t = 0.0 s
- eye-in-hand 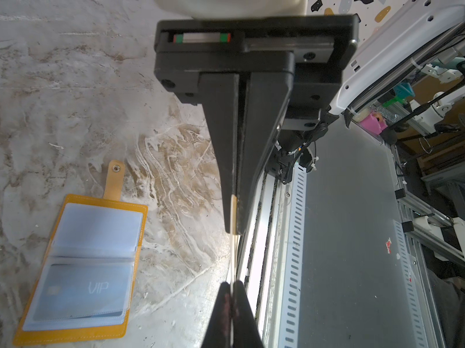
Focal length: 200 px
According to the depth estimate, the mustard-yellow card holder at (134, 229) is 279 millimeters from the camera.
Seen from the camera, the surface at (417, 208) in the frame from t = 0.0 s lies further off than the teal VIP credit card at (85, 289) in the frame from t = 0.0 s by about 445 millimeters.
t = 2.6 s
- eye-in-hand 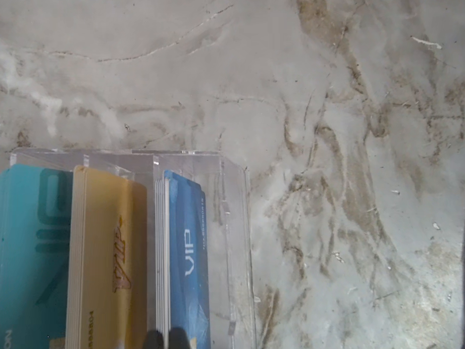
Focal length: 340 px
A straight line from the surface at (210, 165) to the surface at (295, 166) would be 52 millimeters long.
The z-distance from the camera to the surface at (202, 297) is 182 millimeters.
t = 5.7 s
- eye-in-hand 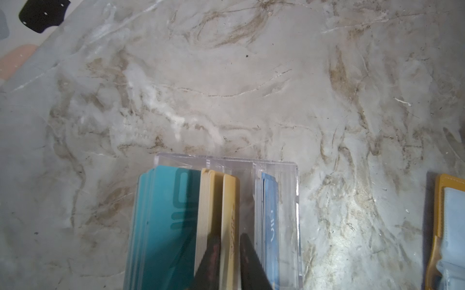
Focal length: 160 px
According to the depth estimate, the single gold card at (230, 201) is 112 millimeters from the camera.
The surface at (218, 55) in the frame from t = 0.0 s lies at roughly 101 millimeters from the camera.
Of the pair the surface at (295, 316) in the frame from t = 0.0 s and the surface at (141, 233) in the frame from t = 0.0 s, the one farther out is the surface at (295, 316) in the frame from t = 0.0 s.
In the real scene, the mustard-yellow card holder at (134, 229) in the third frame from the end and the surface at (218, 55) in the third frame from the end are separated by 259 millimeters, point to point.
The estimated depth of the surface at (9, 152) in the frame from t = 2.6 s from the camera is 200 millimeters.
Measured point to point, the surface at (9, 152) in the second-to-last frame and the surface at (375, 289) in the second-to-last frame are 236 millimeters apart.
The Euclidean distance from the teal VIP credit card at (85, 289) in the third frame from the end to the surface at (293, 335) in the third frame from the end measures 321 millimeters.
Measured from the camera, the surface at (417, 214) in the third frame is 160 millimeters away.
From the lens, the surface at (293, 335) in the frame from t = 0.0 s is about 321 millimeters away.
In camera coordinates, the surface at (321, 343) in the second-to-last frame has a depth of 207 millimeters.
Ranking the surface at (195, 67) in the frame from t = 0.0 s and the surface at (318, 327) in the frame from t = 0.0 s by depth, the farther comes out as the surface at (318, 327) in the frame from t = 0.0 s.
